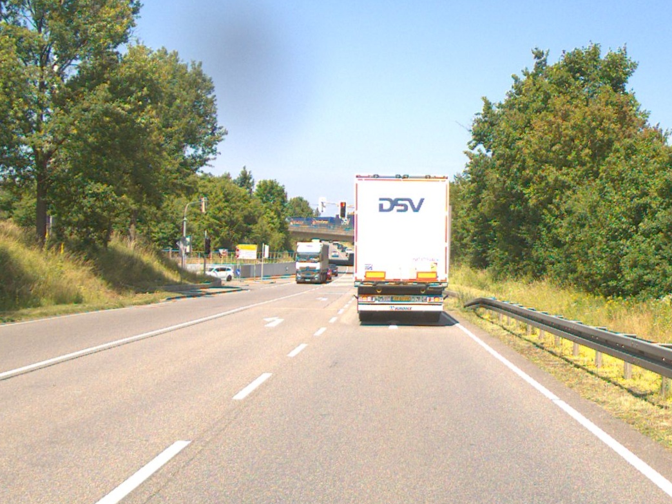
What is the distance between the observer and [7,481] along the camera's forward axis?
24.8ft

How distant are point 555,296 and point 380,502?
3129 centimetres

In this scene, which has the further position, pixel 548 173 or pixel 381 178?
pixel 548 173

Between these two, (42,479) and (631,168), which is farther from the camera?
(631,168)

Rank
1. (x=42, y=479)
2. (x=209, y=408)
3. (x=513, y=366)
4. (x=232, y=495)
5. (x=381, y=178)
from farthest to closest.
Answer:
(x=381, y=178) > (x=513, y=366) > (x=209, y=408) > (x=42, y=479) > (x=232, y=495)

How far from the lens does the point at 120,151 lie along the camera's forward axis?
51.9 meters

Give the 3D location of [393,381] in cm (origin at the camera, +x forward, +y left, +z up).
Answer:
(1421, -78, -169)

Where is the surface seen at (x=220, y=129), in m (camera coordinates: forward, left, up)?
(70.18, 7.62, 7.74)

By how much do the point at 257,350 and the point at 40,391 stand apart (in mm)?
6782

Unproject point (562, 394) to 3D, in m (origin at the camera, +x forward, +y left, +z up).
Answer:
(12.74, -2.81, -1.69)

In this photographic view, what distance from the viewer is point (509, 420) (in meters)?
10.5

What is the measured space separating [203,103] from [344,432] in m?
58.5

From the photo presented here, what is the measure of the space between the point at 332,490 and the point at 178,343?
14012 millimetres

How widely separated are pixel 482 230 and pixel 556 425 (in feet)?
195

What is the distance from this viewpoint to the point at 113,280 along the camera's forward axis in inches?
2003

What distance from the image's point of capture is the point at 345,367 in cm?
1644

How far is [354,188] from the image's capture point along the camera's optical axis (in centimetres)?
2755

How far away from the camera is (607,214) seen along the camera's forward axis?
103ft

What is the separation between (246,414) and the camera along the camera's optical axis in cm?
1102

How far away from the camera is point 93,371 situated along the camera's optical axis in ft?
50.4

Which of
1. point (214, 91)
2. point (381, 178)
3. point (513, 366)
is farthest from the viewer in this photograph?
point (214, 91)

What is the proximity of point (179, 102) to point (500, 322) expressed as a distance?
39.5m

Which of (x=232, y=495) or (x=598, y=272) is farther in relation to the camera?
(x=598, y=272)
